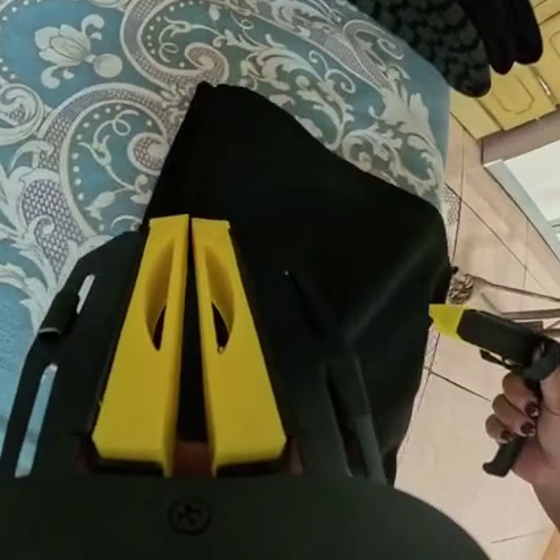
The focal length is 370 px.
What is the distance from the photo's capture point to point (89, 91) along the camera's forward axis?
0.200 metres

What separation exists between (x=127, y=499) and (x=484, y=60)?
49.3cm

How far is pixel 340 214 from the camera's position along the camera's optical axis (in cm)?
28.8

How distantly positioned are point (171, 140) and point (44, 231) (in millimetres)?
104

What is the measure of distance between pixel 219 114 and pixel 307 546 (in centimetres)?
24.9

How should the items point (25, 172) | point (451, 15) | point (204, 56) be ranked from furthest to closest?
point (451, 15), point (204, 56), point (25, 172)

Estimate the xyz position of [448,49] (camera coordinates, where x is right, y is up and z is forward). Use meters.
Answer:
(0.209, 0.251, 0.361)

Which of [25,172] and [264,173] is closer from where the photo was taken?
[25,172]

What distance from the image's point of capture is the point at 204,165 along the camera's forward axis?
0.762 ft

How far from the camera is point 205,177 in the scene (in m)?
0.232

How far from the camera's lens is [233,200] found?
240 mm

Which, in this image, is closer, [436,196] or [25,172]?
[25,172]

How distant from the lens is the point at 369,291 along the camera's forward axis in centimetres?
29.6

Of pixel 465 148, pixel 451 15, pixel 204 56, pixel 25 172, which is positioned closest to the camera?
pixel 25 172

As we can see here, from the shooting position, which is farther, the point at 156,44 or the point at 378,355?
the point at 378,355

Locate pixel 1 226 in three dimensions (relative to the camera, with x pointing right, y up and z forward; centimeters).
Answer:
(-15.9, 2.8, 17.2)

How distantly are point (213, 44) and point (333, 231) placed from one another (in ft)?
0.568

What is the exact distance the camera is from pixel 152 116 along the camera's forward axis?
0.730ft

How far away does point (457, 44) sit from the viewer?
13.77 inches

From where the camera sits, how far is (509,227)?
5.528 ft

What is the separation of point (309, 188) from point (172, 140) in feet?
0.350

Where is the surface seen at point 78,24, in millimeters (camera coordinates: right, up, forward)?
(-134, 181, 194)

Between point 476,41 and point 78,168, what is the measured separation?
16.77 inches
